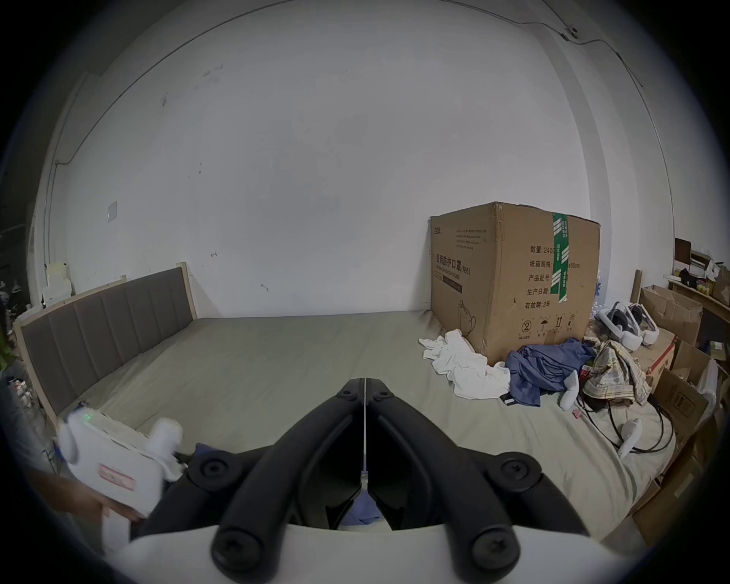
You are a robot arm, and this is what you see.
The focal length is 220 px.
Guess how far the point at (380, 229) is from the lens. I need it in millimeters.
1080 millimeters
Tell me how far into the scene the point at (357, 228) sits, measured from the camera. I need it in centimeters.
107.8 centimeters
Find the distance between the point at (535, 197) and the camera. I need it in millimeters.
1002 millimeters
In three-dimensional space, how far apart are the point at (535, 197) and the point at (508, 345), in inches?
43.0 inches
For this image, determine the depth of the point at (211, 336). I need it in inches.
35.3 inches
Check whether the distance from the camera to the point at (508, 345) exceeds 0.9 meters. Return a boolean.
false
